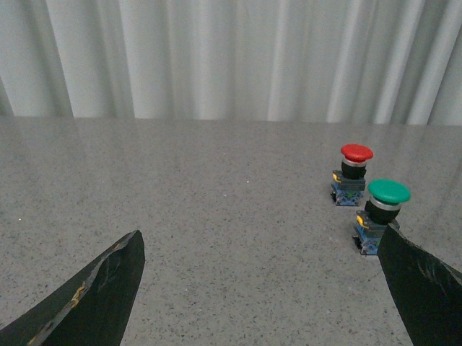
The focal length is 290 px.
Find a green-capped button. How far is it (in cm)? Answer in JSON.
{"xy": [388, 191], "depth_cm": 27.0}
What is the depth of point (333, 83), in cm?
64.2
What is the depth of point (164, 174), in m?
0.451
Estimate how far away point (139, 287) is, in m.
0.262
